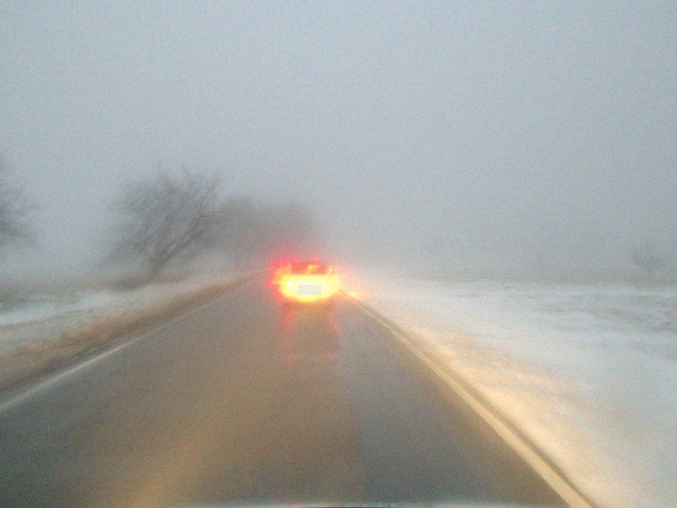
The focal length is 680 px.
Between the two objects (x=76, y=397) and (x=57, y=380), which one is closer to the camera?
(x=76, y=397)

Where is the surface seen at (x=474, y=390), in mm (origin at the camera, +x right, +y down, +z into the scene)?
(1537, 1460, 7689)

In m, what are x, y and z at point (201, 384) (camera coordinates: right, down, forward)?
(-1.65, 1.48, 8.22)

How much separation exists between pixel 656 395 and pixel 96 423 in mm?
6446

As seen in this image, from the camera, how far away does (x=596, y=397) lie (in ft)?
25.8

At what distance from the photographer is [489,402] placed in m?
7.13

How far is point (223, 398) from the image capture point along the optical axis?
7278 mm

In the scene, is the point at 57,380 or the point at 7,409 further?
the point at 57,380

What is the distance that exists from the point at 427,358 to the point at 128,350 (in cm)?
485

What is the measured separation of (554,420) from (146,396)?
14.1 ft

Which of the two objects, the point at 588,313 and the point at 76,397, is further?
the point at 588,313

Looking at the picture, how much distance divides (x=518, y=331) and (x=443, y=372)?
24.8ft

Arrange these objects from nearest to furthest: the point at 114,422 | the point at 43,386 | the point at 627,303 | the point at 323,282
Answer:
the point at 114,422 → the point at 43,386 → the point at 323,282 → the point at 627,303

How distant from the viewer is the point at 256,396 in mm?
7460

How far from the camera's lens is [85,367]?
9.50 metres

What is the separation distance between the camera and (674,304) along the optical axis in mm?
25558

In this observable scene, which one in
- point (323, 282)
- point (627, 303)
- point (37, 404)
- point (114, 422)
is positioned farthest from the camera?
point (627, 303)

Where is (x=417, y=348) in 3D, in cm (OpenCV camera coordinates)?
(132, 150, 1142)

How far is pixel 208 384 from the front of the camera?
8.23 meters

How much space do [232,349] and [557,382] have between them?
5237 mm

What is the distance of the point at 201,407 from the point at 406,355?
4.31 metres

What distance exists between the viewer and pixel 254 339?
1268 cm

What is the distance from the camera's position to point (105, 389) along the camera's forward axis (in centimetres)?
793
